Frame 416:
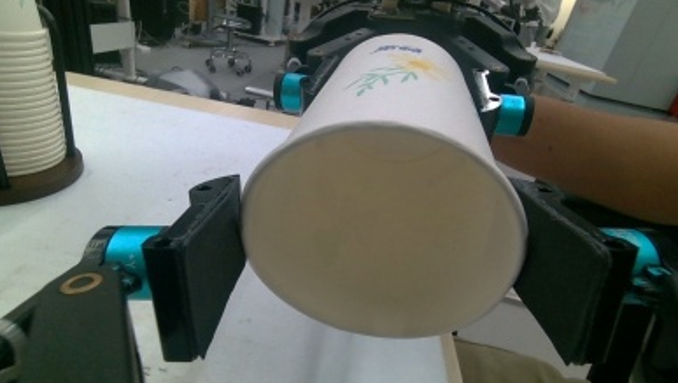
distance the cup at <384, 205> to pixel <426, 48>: 7.7 cm
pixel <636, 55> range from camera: 356.3 cm
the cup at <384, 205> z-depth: 8.3 cm
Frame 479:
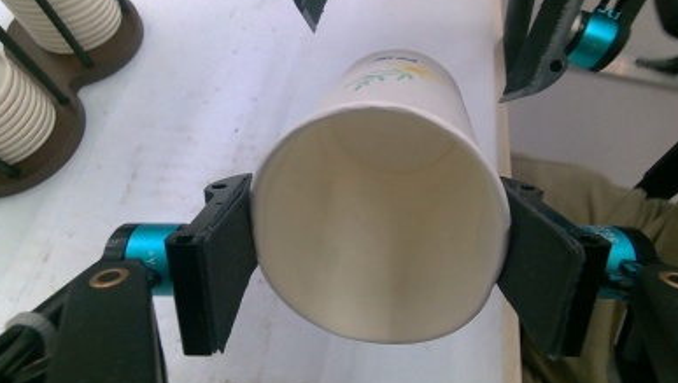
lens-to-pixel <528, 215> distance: 8.5 cm
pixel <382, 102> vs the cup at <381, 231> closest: Pixel <382, 102>
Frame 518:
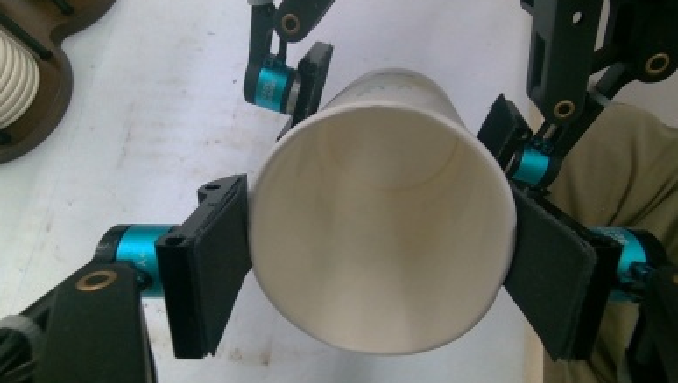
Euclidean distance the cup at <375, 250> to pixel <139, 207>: 17.7 cm
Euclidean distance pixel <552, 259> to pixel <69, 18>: 33.5 cm
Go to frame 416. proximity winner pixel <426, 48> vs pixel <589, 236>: Pixel <589, 236>
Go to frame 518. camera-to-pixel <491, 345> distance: 20.7 cm
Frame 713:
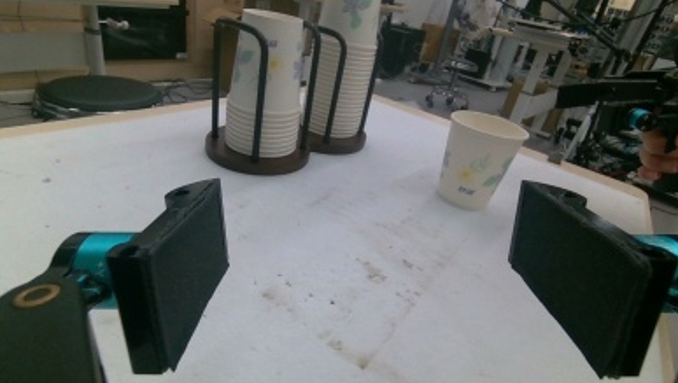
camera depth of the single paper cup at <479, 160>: 34.7 cm
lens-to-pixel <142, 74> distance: 257.3 cm
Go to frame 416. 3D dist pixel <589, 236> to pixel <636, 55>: 461.1 cm
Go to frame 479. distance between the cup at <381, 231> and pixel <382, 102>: 6.3 cm
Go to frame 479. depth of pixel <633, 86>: 104.5 cm
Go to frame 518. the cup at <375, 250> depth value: 12.8 cm
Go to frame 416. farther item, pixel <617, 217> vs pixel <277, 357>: Pixel <617, 217>
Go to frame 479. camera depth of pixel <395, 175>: 16.1 cm
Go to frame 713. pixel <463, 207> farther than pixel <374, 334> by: 16.5 cm
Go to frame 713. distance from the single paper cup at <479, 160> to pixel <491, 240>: 7.3 cm
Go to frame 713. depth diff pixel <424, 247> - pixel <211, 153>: -6.2 cm
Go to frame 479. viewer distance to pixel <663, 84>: 103.0 cm
